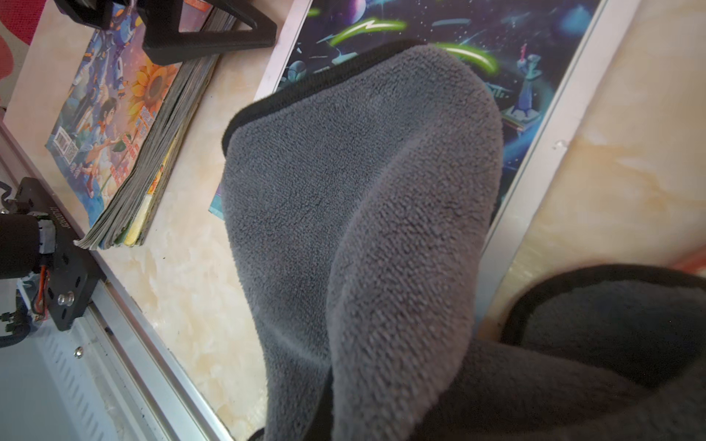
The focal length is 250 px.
<question>From the camera, how far is point 134,196?
[A] 0.32m
[B] 0.20m
[C] 0.51m</question>
<answer>B</answer>
<question>Identify the one closer to the camera: point 256,161 or point 164,247.
[A] point 164,247
[B] point 256,161</question>
<answer>B</answer>
<question>Guess how far point 187,142 is from the lens.
[A] 0.21m
[B] 0.11m</question>
<answer>A</answer>
<question>Point 293,188: less than 0.3m from camera?
[A] No
[B] Yes</question>
<answer>B</answer>
<question>What's the range from the camera to point 635,349?
[A] 0.21m
[B] 0.02m
[C] 0.04m
[D] 0.09m</question>
<answer>D</answer>
<question>How far off is point 134,196 from point 187,142?
[A] 0.06m
[B] 0.11m</question>
<answer>A</answer>
<question>Calculate the distance from point 243,323 to point 164,247.
[A] 0.11m
[B] 0.07m</question>
<answer>A</answer>
